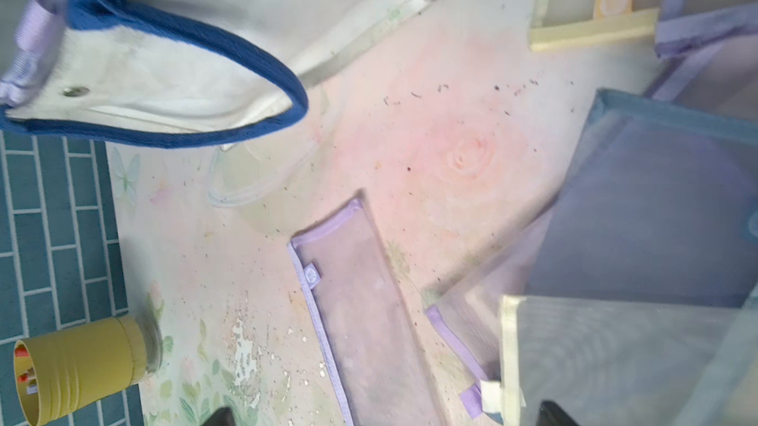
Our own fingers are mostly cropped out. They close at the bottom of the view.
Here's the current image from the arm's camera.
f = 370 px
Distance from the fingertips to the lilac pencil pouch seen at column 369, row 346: 28 centimetres.
